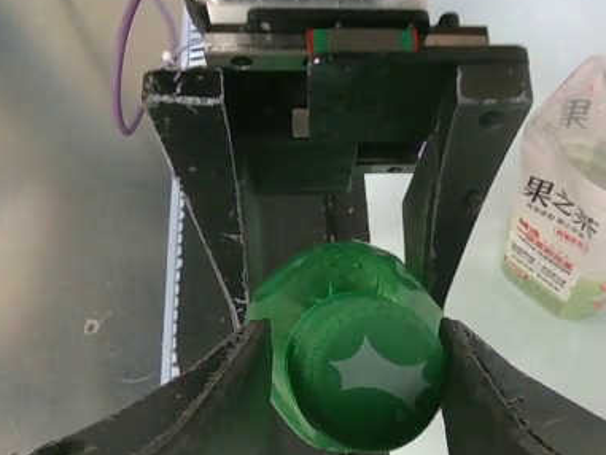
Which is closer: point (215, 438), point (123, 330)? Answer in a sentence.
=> Point (215, 438) is the nearer one.
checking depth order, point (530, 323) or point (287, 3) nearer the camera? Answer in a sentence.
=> It's point (287, 3).
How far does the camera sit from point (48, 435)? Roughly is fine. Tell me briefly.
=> Roughly 46 centimetres.
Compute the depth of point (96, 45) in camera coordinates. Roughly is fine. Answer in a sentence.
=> It's about 65 centimetres away.
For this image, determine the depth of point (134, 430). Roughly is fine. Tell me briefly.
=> Close to 8 centimetres.
